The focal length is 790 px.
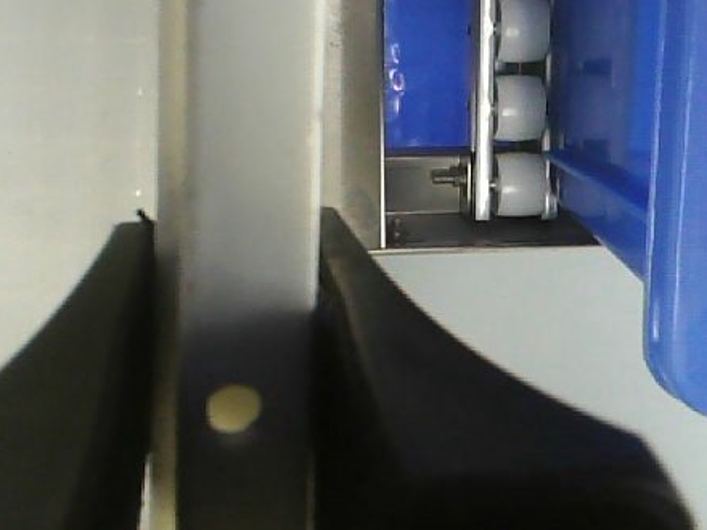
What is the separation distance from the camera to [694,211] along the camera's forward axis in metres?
0.163

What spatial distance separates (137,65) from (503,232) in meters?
0.162

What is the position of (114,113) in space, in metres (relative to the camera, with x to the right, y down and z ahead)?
(-0.085, -0.054, 0.282)

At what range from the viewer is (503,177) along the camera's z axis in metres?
0.331

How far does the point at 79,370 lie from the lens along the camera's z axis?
3.15 inches

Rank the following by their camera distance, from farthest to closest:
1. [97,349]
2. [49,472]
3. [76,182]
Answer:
[76,182]
[97,349]
[49,472]

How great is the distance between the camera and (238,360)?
0.092 metres

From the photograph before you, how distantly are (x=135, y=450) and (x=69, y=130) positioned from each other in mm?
222

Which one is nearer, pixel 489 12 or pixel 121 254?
pixel 121 254

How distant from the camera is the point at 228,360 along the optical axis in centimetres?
9.2

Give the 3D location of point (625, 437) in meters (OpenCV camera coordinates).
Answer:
(0.021, 0.013, 0.063)

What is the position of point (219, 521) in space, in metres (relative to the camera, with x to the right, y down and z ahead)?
(-0.015, 0.029, 0.094)

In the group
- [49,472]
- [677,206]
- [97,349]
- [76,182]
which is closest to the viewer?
[49,472]

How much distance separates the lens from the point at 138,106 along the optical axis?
28.3cm

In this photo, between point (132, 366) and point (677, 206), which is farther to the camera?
point (677, 206)

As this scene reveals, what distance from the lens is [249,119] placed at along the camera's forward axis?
86mm

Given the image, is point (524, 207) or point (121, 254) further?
point (524, 207)

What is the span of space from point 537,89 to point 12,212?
0.680ft

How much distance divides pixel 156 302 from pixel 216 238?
16 mm

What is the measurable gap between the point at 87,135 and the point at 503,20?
0.167 m

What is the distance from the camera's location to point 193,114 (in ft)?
0.283

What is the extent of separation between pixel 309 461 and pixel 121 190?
0.698 ft

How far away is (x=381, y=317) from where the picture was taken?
0.088 metres
